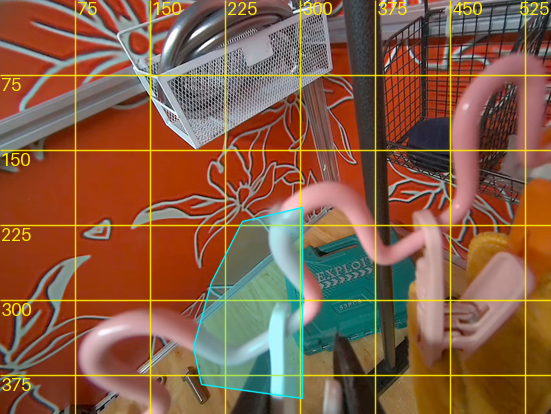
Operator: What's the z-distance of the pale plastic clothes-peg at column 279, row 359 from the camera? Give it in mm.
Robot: ~78 mm
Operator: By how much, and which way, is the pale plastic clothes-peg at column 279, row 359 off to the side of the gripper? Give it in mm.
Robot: Left 9 mm
